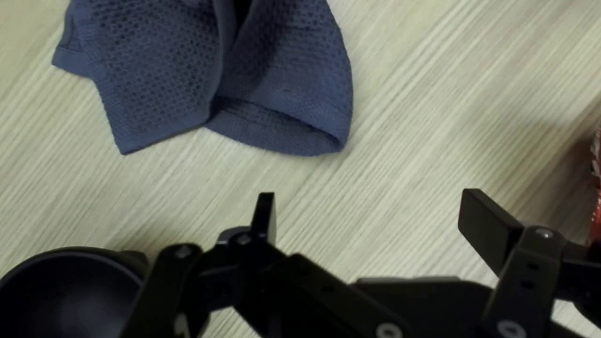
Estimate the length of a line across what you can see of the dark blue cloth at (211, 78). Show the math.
Real span ≈ 19.3 cm
Edges: (88, 78), (351, 78)
Apparent span = 351 - 88 = 263 px
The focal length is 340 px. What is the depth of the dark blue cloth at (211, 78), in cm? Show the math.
Depth = focal length × real span / apparent span = 340 × 19.3 / 263 = 25.0 cm
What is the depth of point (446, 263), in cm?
25.6
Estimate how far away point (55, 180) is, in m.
0.265
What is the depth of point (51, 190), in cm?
26.5
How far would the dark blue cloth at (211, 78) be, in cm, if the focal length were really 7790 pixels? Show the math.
Depth = focal length × real span / apparent span = 7790 × 19.3 / 263 = 571.7 cm
